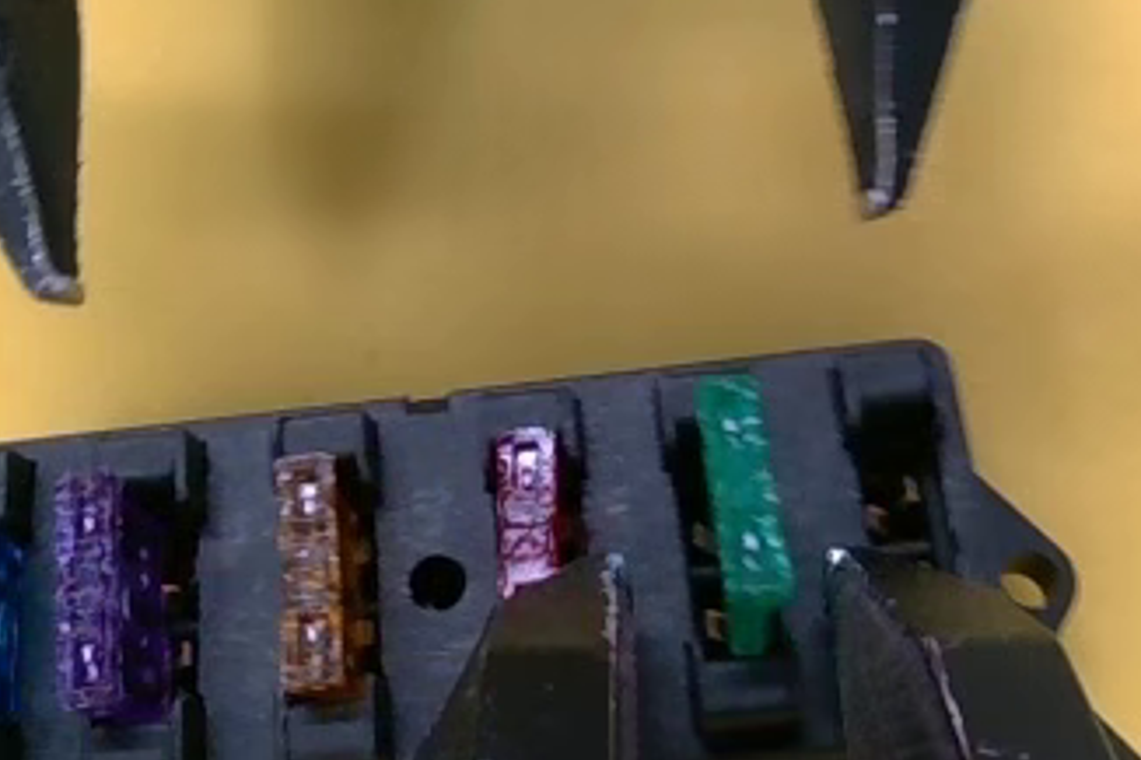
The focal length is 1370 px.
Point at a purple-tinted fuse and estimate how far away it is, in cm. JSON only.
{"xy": [113, 635], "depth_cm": 11.1}
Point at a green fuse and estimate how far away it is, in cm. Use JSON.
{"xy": [729, 401], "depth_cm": 11.7}
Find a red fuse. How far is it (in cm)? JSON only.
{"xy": [526, 453], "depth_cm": 11.7}
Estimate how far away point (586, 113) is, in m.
0.159
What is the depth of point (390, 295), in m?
0.153
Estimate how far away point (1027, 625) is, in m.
0.083
